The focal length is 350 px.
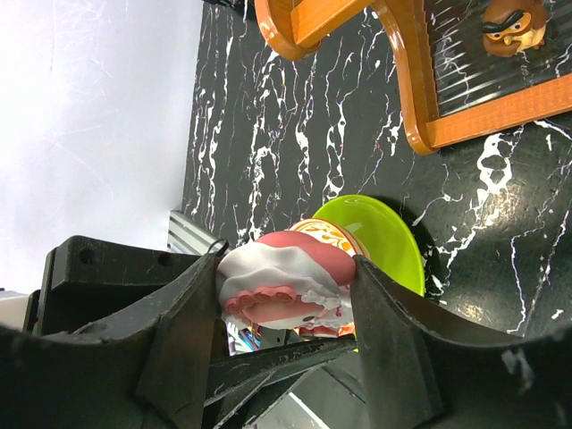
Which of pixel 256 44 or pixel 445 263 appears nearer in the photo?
pixel 445 263

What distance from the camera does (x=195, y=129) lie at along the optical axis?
63.6 centimetres

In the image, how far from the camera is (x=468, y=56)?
0.268m

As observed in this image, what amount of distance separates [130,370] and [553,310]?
266 mm

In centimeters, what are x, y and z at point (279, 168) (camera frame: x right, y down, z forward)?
(-1.3, -6.4, 45.0)

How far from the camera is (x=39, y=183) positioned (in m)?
0.561

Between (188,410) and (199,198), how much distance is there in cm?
54.8

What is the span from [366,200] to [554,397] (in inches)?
11.49

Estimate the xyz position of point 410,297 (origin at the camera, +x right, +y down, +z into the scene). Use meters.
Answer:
(0.034, 0.022, 0.097)

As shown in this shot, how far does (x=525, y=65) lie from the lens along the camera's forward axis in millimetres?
239

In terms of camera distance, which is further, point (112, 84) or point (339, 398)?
point (112, 84)

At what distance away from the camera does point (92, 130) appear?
0.585 m

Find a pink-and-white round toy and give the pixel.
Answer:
[284, 284]

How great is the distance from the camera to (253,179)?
49.5 centimetres

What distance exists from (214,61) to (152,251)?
0.506 m

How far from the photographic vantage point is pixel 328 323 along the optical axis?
0.480ft

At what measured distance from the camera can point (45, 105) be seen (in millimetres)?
537

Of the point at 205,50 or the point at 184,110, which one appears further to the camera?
the point at 184,110
